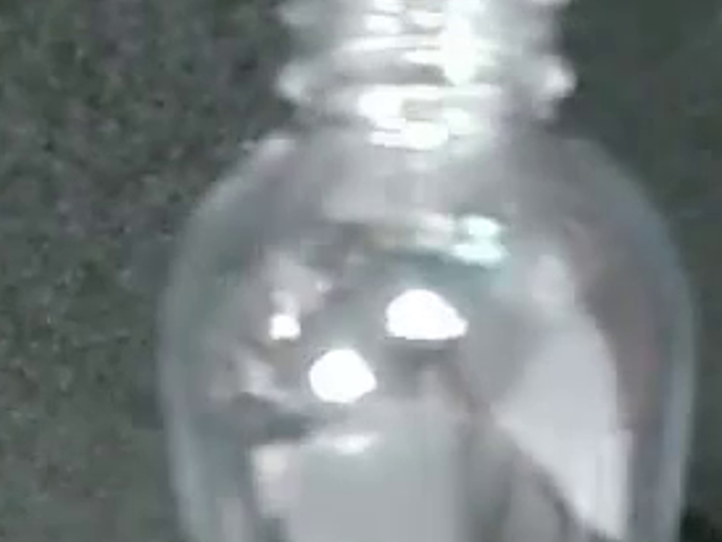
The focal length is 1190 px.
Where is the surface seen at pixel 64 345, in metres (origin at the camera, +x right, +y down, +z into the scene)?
(-0.030, 0.008, 0.124)

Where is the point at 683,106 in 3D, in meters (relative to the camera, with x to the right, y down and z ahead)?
(0.029, -0.015, 0.108)

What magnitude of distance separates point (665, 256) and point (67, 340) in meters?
0.060

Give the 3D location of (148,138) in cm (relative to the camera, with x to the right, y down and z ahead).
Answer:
(-2.0, -1.2, 11.5)

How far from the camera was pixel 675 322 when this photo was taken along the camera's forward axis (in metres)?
0.112

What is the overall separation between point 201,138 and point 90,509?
0.044m

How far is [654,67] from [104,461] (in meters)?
0.069

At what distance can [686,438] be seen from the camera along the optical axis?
0.115m

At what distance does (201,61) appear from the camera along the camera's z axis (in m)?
0.112

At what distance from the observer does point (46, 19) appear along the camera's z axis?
11.2 centimetres

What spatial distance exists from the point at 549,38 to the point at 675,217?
0.068 feet

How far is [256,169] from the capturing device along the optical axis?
0.111 meters

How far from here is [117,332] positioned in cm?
12.2

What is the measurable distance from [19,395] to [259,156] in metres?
0.038

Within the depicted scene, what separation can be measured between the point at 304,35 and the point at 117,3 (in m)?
0.017

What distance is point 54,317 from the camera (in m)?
0.123

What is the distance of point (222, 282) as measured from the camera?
112 mm

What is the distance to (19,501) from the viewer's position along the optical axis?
13.1 cm
